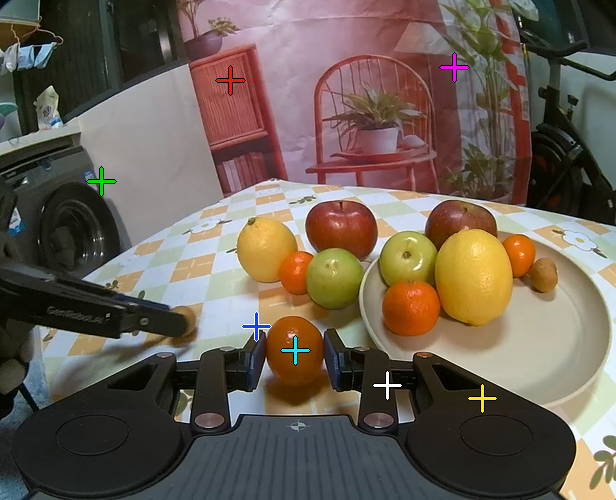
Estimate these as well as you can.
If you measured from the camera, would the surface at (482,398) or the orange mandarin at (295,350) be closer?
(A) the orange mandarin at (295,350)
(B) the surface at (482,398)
B
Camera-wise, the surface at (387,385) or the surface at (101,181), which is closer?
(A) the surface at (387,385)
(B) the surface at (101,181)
A
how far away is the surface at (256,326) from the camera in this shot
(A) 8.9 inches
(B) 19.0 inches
A
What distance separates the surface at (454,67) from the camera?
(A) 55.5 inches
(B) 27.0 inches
B
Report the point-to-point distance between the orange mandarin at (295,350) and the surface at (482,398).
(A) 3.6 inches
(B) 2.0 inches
A
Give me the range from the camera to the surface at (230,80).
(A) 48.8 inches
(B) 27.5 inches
B
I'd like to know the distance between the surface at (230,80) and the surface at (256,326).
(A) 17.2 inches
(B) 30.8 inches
B
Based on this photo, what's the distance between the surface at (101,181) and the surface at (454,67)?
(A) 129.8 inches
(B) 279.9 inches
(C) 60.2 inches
C
